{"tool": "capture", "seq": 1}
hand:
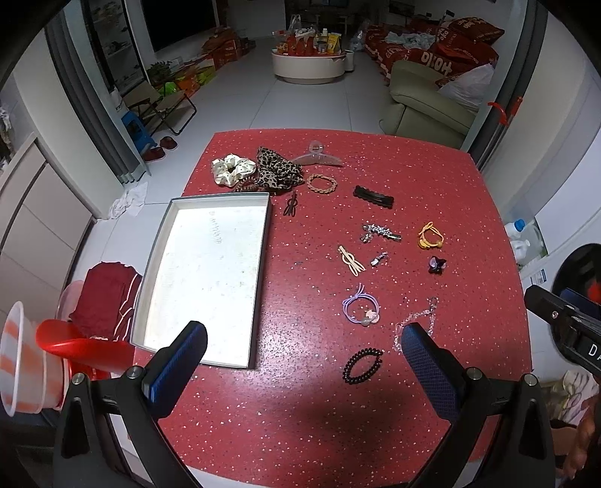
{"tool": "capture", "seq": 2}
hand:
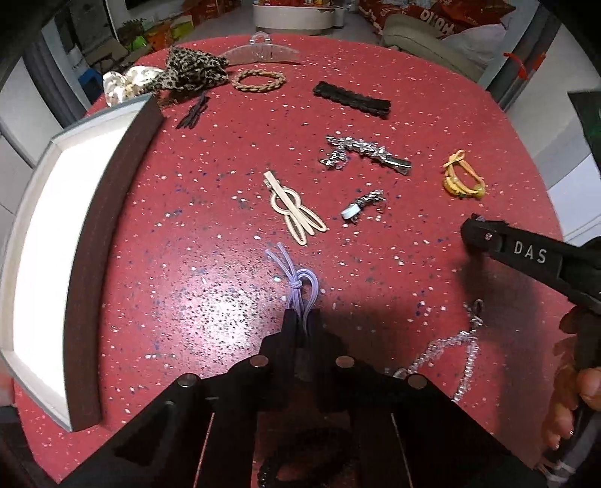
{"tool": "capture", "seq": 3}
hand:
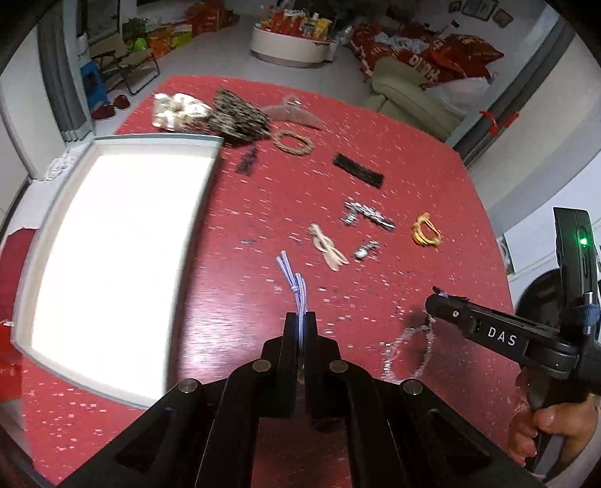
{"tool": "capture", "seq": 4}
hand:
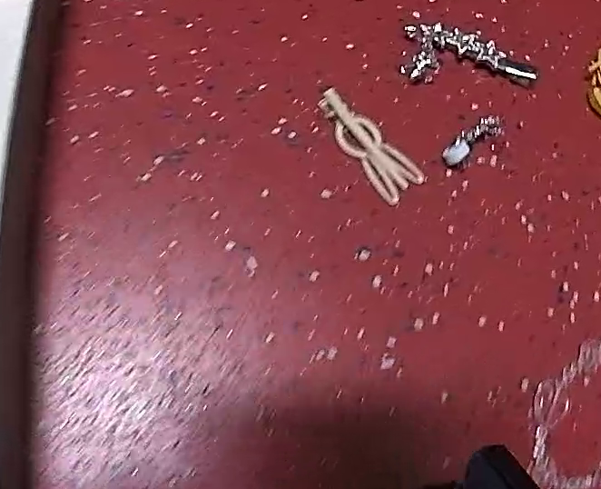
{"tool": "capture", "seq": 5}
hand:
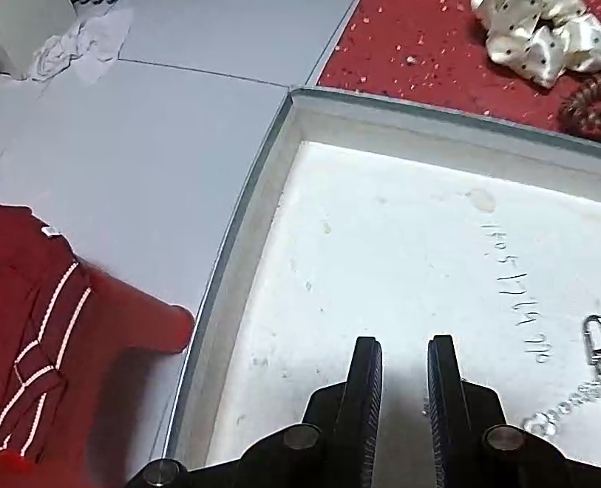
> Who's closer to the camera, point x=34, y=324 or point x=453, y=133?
point x=453, y=133
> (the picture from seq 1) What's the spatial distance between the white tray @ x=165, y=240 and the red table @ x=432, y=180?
about 59.5 centimetres
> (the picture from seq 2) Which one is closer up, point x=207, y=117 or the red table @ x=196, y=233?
the red table @ x=196, y=233
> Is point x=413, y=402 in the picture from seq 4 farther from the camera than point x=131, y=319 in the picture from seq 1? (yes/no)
no
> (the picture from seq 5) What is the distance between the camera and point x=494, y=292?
about 17.1 centimetres
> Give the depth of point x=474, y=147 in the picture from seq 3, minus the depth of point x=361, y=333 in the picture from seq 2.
67.1 centimetres
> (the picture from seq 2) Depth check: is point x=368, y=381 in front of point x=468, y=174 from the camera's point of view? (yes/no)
yes
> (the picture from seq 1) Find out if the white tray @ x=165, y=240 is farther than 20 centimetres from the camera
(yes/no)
yes
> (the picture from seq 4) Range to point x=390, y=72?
about 25.6 centimetres
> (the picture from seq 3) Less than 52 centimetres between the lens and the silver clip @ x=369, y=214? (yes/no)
yes
